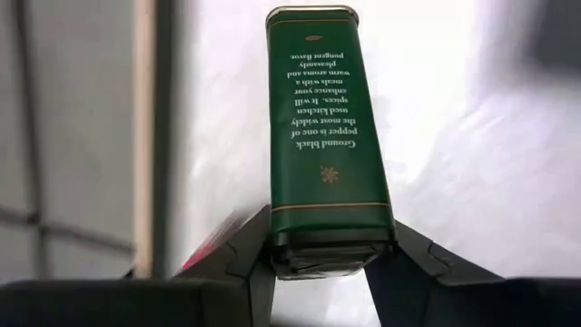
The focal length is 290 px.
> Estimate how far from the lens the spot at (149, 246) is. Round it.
0.35 meters
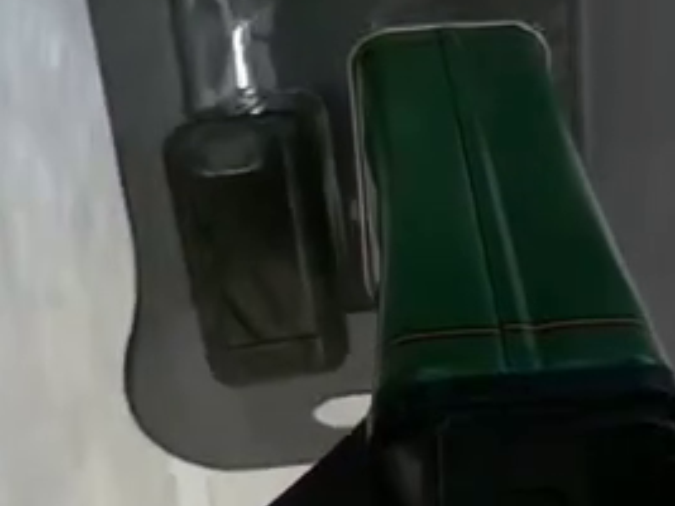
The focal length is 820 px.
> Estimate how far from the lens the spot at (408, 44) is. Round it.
0.13 meters
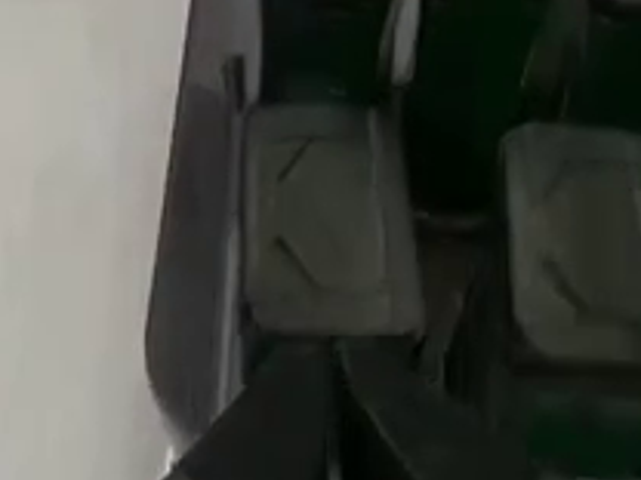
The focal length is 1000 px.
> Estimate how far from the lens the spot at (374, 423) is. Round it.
0.09 meters
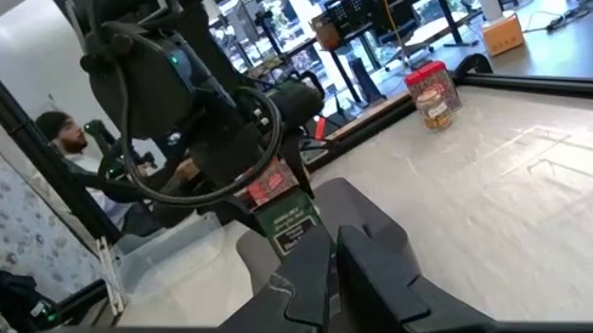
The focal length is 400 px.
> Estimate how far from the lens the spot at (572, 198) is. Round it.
0.34 meters
